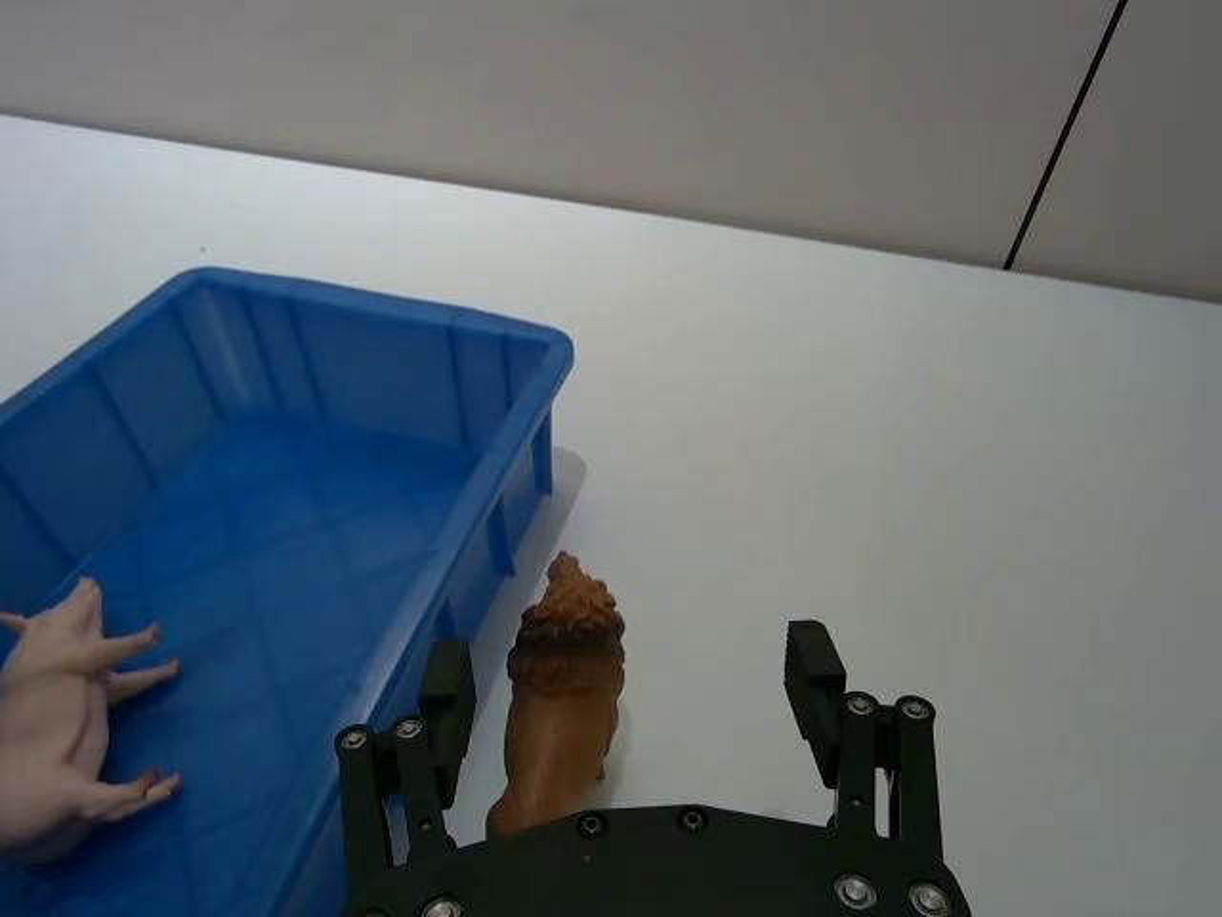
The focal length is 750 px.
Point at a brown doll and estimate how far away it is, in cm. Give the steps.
Position in the image: (566, 658)
Edge pixels: (513, 692), (615, 706)
Apparent size = sqrt((615 - 513)**2 + (706 - 692)**2) = 103 px
True size ~ 2.9 cm
Distance from the camera = focal length * true size / apparent size = 750 * 2.9 / 103 = 21.1 cm
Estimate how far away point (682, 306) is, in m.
0.45
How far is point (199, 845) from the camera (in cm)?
22.2
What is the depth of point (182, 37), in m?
0.55
